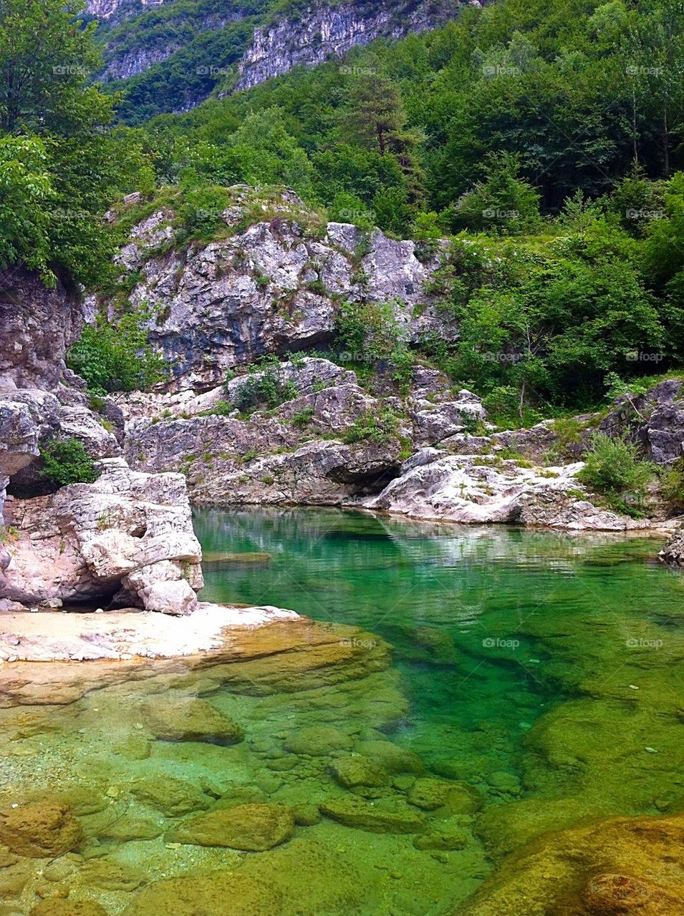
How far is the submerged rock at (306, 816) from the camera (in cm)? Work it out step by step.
Opposite edges: (292, 815), (321, 815)
True size ≈ 22.4 cm
Size in the image = 321 - 292 = 29 px
Focal length ≈ 610 px
Distance = focal length × true size / size in the image = 610 × 22.4 / 29 = 471.2 cm
